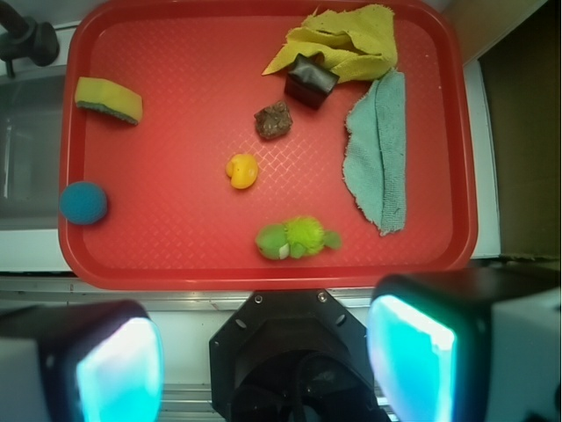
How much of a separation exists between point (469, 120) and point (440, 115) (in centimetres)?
2.7

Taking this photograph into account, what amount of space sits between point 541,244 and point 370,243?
6.27 inches

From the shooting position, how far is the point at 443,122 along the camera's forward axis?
0.284 meters

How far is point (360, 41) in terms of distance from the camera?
255 millimetres

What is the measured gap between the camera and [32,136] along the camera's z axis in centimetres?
28.8

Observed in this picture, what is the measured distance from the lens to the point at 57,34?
0.943ft

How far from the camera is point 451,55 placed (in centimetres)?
27.5

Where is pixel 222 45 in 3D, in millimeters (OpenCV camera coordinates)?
(-44, -170, 283)

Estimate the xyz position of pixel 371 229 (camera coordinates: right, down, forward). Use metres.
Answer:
(0.100, 0.014, 0.275)

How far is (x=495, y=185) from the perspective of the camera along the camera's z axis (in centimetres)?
29.0

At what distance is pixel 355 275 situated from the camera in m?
0.262

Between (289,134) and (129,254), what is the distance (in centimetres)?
19.0

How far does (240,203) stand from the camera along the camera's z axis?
27.4cm

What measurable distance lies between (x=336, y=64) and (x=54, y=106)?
29.0 centimetres

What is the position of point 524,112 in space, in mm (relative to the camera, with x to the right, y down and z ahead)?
(242, -96, 247)

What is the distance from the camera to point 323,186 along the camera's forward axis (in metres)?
0.276

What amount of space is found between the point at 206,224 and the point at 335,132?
15.2 cm

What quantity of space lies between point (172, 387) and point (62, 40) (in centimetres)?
37.8
